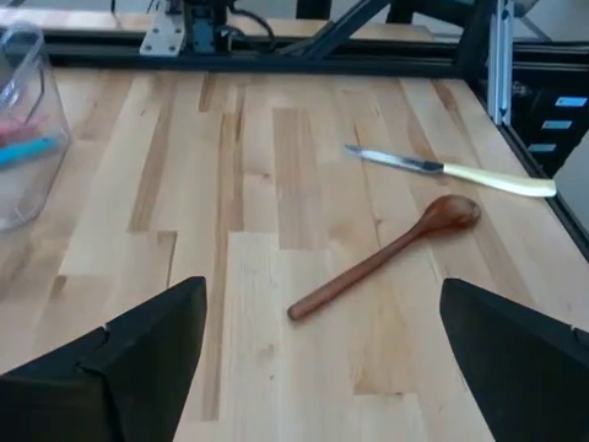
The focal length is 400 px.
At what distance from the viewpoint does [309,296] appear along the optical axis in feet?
0.996

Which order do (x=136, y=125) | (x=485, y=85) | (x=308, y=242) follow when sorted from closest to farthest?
(x=308, y=242), (x=136, y=125), (x=485, y=85)

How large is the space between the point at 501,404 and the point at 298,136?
15.30 inches

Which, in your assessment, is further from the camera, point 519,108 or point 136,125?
point 519,108

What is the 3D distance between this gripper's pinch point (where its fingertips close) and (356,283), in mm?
218

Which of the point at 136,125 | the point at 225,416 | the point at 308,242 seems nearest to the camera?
the point at 225,416

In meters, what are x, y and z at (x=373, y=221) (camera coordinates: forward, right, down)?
(0.368, 0.073, 0.001)

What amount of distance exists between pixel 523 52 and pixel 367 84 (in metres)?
0.252

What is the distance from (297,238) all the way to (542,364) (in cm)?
28.1

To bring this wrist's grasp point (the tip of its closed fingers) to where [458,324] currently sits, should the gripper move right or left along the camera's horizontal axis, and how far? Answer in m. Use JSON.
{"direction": "right", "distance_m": 0.031}

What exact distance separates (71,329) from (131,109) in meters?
0.275

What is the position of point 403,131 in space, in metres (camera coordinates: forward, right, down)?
(0.465, 0.127, -0.104)

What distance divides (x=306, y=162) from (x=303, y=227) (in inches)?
3.56

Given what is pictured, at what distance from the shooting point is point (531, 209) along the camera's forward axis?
39.3 centimetres

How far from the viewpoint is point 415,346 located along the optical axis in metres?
0.288

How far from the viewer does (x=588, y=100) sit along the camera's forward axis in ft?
1.925

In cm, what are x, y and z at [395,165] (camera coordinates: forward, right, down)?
(42.2, 10.7, -5.9)

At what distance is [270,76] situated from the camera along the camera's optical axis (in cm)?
52.9

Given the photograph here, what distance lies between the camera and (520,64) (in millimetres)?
567

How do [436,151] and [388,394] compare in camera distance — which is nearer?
[388,394]

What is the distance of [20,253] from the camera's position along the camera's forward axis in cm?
31.6

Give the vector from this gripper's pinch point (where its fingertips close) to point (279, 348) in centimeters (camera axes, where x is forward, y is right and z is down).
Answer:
(17.0, -2.0, 7.0)

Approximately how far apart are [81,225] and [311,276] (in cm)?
20.2

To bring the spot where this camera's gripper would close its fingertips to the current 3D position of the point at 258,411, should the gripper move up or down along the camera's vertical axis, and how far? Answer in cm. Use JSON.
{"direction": "down", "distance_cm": 10.1}

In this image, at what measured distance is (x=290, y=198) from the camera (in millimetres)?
380

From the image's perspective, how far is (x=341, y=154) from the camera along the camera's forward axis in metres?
0.431

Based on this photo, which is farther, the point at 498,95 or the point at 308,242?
the point at 498,95
